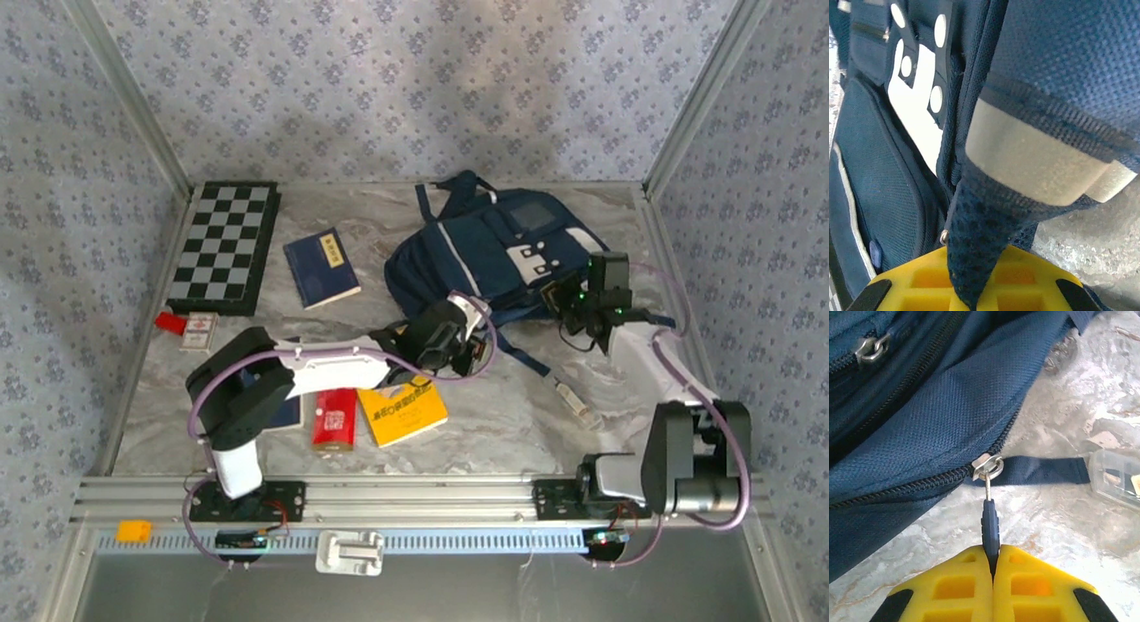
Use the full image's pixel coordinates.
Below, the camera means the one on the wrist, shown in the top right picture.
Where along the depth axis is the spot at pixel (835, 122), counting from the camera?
55.7 cm.
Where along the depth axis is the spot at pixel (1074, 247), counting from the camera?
19.0 cm.
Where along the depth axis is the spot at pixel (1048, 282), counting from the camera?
6.3 cm.
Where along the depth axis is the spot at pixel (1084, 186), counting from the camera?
5.3 cm.
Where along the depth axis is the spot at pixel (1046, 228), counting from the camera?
20.4 cm.
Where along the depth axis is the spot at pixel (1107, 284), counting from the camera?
17.8 cm.
